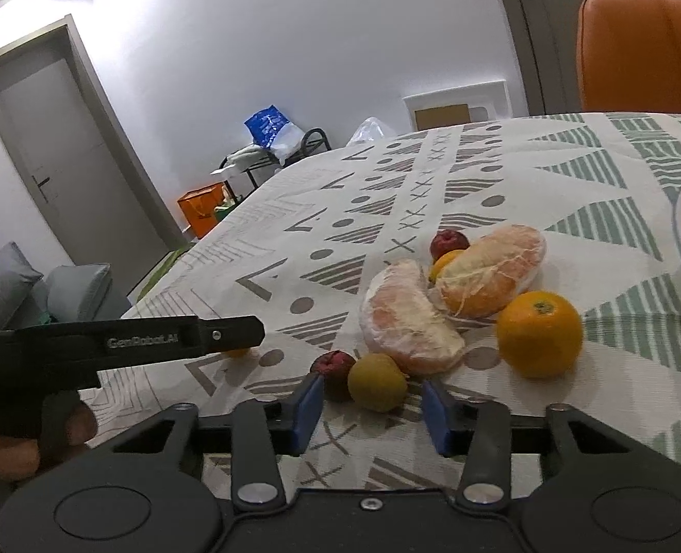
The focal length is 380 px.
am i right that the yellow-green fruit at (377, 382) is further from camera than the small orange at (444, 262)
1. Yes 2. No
2. No
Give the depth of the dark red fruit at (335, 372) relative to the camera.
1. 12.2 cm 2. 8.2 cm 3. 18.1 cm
3. 18.1 cm
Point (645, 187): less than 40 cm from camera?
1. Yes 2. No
1. Yes
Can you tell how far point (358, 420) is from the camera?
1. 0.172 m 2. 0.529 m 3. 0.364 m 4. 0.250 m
1. 0.172 m
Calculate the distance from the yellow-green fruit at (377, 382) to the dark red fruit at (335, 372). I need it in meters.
0.024 m
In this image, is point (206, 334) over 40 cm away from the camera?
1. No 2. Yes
1. No
